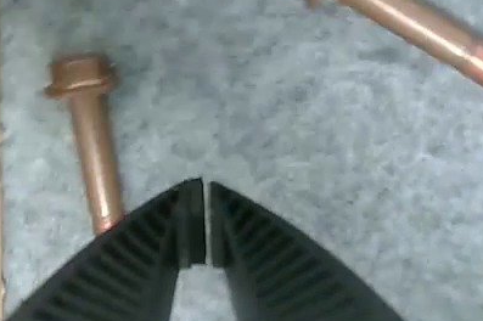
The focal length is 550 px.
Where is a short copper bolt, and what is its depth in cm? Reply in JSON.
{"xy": [90, 139], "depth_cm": 14.5}
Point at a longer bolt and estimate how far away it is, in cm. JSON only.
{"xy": [425, 26], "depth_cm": 12.1}
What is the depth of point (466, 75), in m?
0.125
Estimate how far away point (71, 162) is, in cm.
15.7
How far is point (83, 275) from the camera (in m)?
0.093
